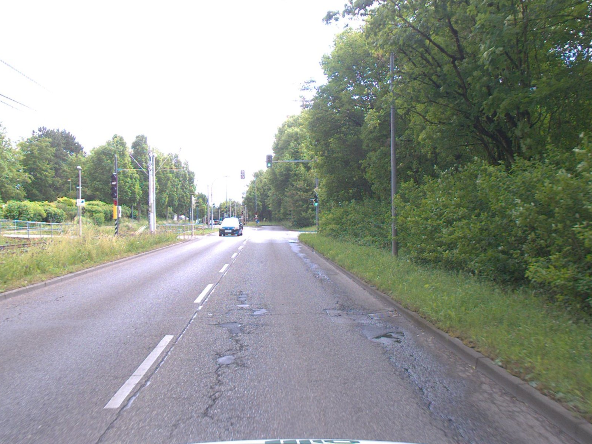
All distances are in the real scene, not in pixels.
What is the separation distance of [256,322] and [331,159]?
74.2 ft

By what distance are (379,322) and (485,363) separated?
296cm

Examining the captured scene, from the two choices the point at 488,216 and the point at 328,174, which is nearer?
the point at 488,216

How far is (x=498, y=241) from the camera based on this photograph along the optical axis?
11277mm

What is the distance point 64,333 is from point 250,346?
2.64 m

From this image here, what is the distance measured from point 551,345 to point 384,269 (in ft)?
28.8

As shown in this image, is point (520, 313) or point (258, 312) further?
point (258, 312)

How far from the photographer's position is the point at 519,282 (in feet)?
35.9

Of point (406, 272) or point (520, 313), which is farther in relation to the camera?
point (406, 272)

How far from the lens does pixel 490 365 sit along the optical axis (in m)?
6.20

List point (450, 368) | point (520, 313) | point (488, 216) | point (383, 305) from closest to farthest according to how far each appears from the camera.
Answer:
point (450, 368), point (520, 313), point (383, 305), point (488, 216)

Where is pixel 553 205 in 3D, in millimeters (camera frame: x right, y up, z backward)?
(3753, 230, -8795)

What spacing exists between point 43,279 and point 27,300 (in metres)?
2.27

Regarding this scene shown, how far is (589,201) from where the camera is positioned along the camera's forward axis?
27.0ft

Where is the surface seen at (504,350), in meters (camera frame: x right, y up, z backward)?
(2.12, -1.24, -6.14)

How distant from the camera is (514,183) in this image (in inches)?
379

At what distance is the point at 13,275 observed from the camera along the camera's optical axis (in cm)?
1267

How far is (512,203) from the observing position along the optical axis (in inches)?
366

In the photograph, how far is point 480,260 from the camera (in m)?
10.8

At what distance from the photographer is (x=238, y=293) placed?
40.7ft

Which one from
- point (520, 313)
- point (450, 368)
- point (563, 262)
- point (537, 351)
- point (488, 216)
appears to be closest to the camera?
point (537, 351)

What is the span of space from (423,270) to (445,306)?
493 centimetres

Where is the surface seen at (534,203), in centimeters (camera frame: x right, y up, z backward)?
(352, 27, -891)
